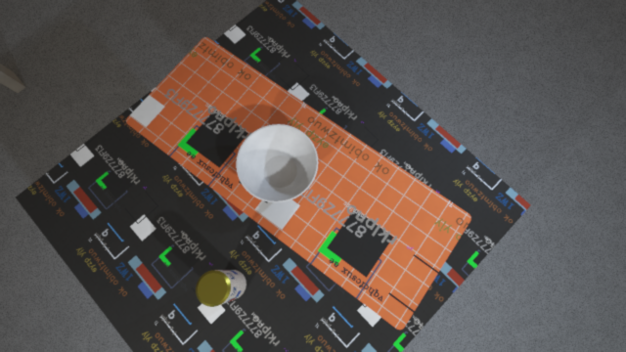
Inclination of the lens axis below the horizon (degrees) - 75 deg
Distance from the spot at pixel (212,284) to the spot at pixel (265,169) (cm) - 25.8 centimeters
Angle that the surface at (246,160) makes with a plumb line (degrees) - 31 deg
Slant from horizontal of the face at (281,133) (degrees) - 60 deg
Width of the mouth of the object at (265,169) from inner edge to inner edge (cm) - 14.6 centimeters
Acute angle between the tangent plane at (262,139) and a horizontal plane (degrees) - 59 deg
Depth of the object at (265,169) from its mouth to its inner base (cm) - 6.1 centimeters
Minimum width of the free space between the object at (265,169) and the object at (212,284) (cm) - 13.2 centimeters
